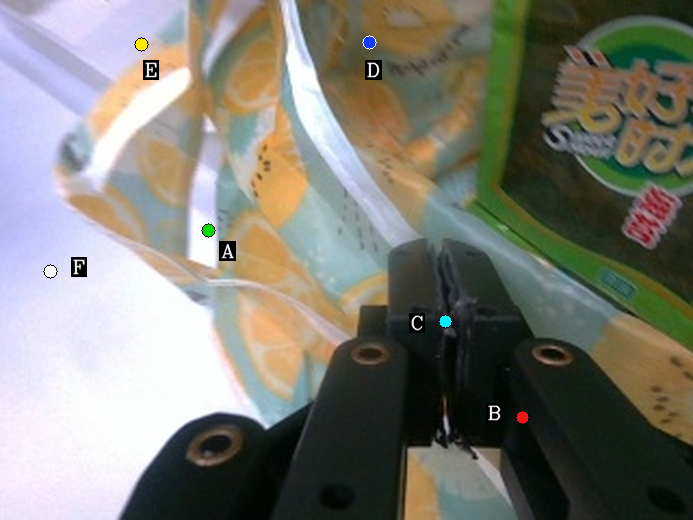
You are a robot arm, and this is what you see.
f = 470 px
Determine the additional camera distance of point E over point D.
12.9 cm
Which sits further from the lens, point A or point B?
point A
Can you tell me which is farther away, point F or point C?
point F
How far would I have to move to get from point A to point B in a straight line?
18.4 cm
